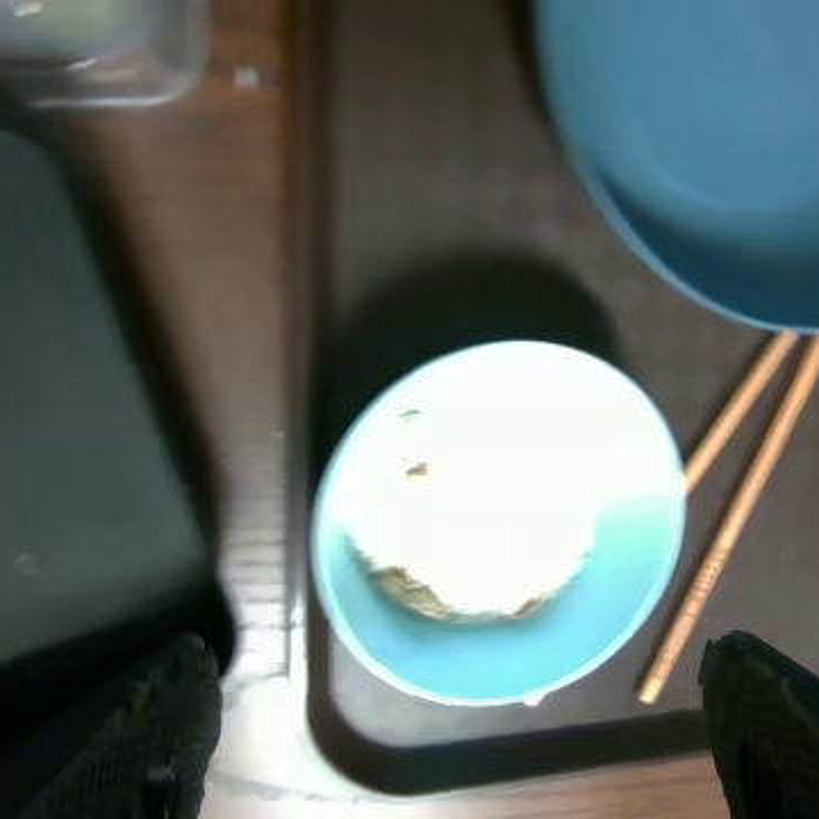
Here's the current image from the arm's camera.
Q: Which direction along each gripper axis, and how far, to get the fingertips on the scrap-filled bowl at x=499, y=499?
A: right by 16 mm, down by 72 mm, forward by 153 mm
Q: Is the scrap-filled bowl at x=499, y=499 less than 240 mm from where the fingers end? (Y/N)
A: Y
